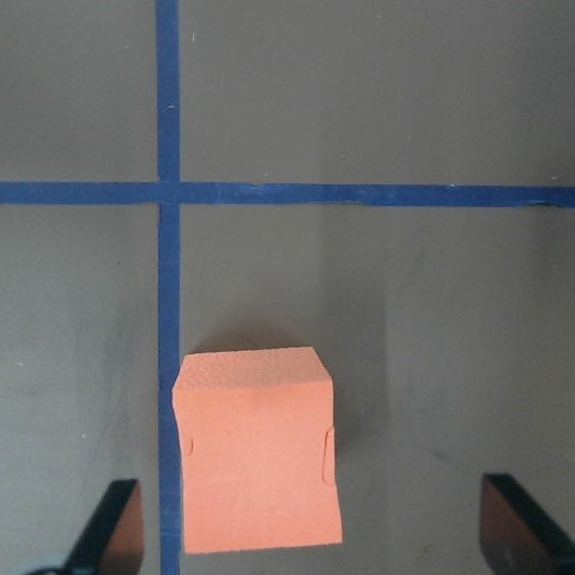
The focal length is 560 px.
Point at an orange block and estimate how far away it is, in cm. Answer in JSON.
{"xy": [254, 410], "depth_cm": 20.3}
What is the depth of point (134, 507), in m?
0.138
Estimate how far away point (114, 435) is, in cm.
25.9
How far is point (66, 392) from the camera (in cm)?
25.6
